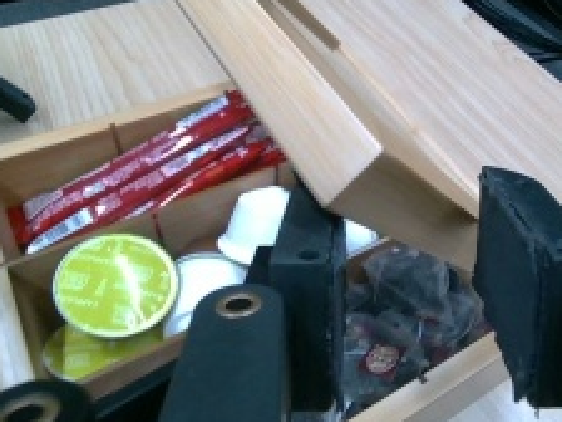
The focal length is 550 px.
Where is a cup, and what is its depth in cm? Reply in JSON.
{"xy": [262, 204], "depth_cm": 28.5}
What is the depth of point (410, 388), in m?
0.23
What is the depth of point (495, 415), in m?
0.30
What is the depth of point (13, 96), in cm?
38.5
